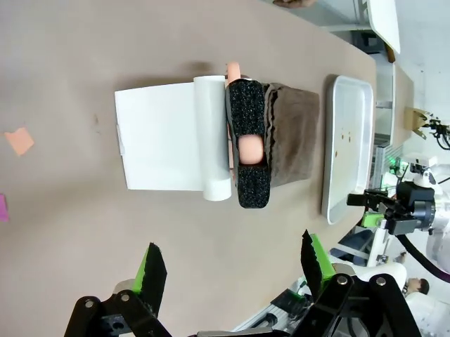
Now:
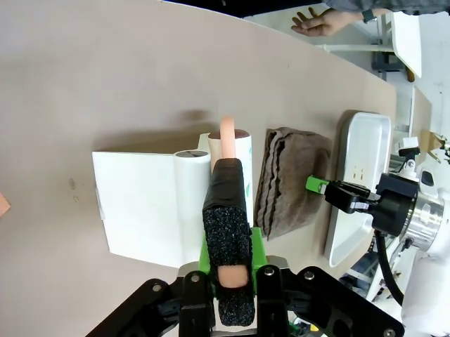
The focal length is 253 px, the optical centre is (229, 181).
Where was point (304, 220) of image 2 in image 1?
[299, 173]
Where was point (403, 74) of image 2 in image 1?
[384, 55]
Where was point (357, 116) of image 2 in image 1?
[339, 79]
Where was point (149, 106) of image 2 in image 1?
[162, 56]
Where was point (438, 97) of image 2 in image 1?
[419, 76]
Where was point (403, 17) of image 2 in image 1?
out of view
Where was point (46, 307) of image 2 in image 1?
[63, 252]
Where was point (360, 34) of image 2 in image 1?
[338, 18]
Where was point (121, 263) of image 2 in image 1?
[138, 202]
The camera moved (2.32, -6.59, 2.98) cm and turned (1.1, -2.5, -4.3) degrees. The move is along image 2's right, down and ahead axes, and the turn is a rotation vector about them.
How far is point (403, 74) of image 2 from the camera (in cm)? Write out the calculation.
Match in image 1: (384, 55)
Lens distortion: too large to triangulate
Depth ≈ 280.3 cm
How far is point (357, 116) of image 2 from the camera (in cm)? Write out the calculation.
Match in image 1: (339, 79)
Lens distortion: too large to triangulate
Depth ≈ 46.5 cm
